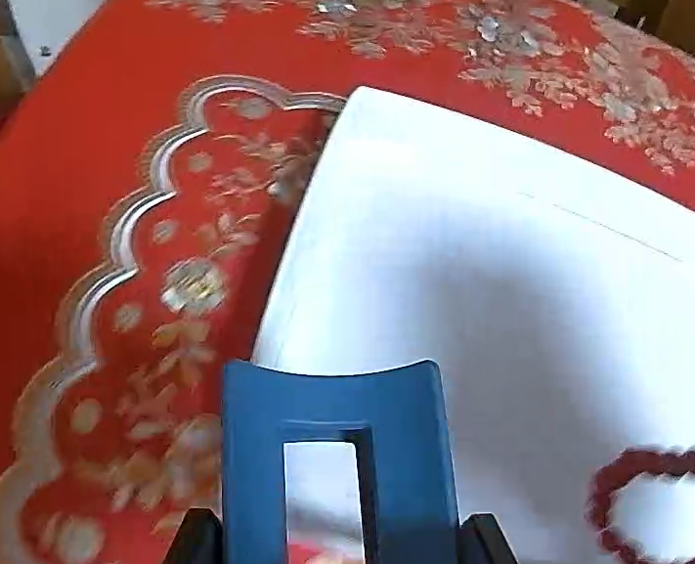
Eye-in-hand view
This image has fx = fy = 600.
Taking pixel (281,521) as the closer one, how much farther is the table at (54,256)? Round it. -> It's 14 centimetres farther away.
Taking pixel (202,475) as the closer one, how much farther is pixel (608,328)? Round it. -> It's 7 centimetres farther away.
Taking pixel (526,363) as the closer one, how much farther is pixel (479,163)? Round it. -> It's 5 centimetres farther away.
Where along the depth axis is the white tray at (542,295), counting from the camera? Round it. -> Somewhere near 28 centimetres.
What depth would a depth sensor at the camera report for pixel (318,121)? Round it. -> Its depth is about 31 centimetres.
